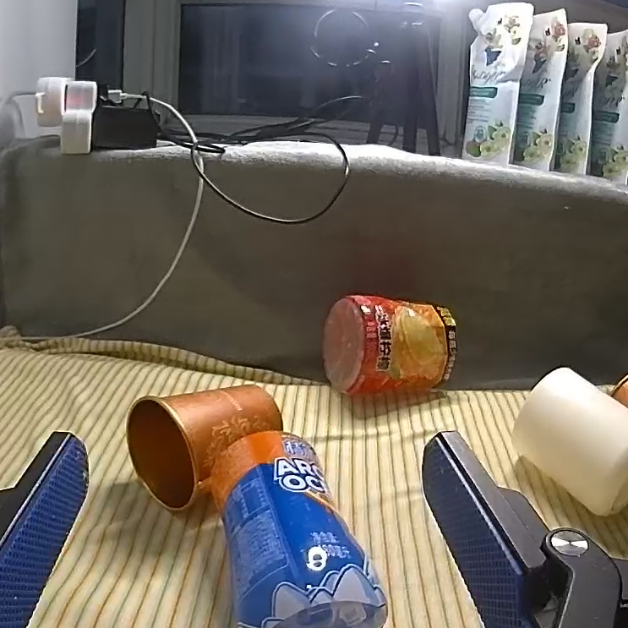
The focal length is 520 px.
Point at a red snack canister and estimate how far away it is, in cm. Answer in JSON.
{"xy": [380, 345], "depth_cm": 40.2}
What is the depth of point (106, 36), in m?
1.032
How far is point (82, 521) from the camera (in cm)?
28.6
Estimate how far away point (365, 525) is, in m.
0.294
